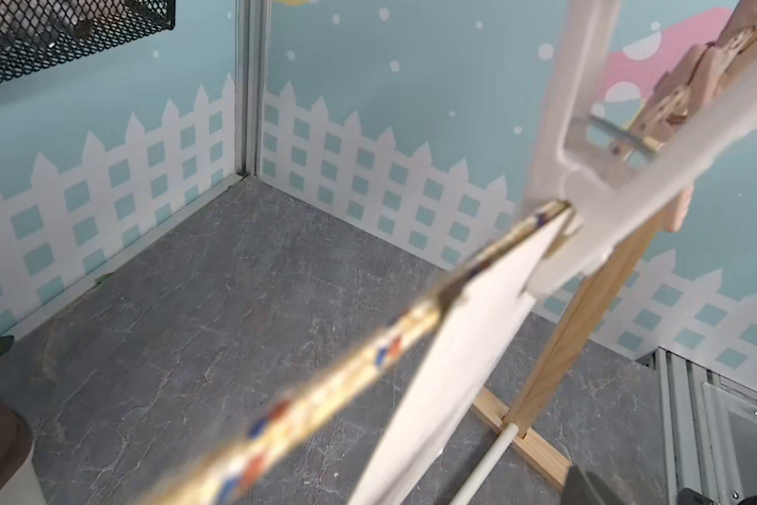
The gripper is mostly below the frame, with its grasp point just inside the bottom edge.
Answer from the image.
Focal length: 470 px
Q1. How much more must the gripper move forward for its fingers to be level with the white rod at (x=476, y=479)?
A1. 26.1 centimeters

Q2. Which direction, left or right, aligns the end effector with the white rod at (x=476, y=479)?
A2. right

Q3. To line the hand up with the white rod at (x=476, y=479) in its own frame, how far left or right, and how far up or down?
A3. right 9.6 centimeters / down 33.8 centimeters

